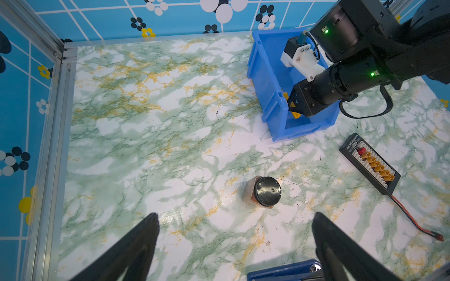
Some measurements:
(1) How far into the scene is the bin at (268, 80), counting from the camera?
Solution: 14.1in.
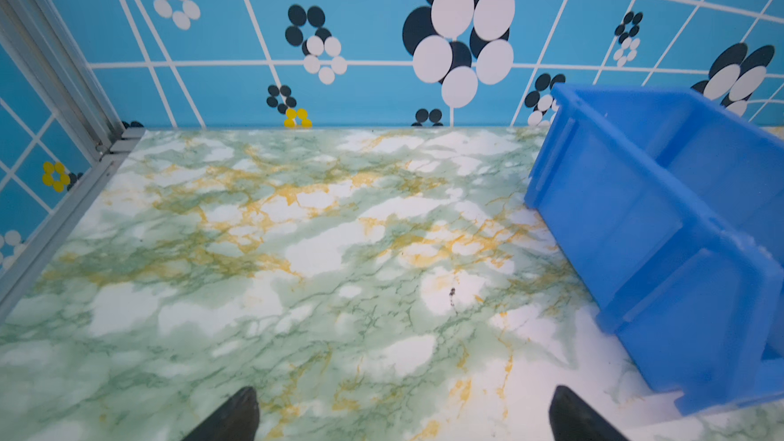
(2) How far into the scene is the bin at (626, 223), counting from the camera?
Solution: 8.7in.
